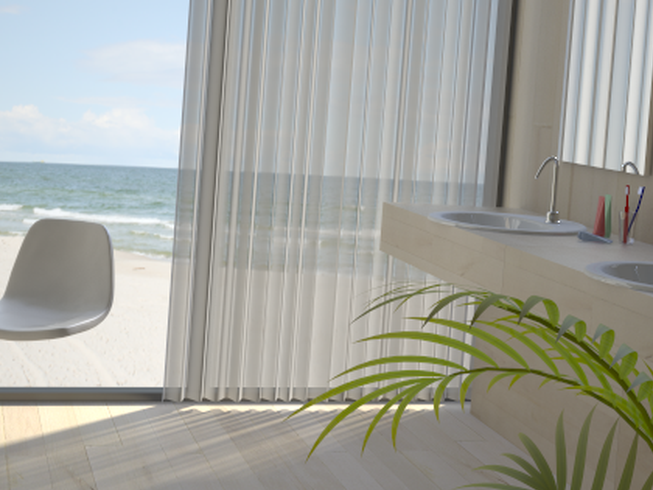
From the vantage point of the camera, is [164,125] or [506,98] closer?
[506,98]

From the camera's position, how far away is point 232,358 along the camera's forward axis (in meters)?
5.01

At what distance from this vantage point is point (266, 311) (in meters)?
5.02

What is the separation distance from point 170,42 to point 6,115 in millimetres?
1863

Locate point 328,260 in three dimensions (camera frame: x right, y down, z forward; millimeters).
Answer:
(11, 55, 5023)

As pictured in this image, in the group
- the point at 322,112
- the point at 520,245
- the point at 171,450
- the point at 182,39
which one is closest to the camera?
the point at 520,245

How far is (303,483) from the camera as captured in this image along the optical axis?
4148mm

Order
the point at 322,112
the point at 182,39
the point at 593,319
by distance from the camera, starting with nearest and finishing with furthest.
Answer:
the point at 593,319
the point at 322,112
the point at 182,39

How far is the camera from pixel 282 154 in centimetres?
495

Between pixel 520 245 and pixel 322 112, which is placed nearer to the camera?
pixel 520 245

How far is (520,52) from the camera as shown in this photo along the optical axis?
5135mm

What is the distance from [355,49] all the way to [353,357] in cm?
113

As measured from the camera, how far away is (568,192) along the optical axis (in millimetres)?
4670

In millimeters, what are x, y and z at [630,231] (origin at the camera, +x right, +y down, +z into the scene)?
(897, -40, 4010)

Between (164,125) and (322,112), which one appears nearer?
(322,112)

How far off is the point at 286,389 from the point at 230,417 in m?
0.25

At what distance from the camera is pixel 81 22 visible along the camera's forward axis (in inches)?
582

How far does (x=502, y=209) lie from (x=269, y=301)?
2.98ft

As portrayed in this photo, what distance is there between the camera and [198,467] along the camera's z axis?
425 cm

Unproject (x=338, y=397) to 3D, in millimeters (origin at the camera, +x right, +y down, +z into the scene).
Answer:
(47, 554, 5087)

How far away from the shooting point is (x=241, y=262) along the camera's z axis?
4.96 metres

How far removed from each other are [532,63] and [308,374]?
4.59 ft

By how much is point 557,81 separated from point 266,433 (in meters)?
1.57
